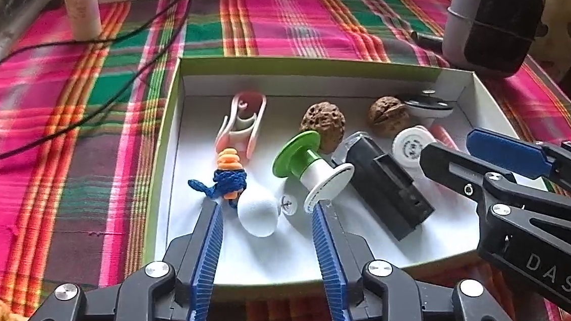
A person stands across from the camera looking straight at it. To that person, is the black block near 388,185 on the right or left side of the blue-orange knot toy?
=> left
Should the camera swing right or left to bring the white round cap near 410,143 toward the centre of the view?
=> right
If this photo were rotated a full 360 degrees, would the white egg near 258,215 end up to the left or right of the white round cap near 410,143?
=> left
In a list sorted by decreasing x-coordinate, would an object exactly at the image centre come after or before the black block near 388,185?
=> after
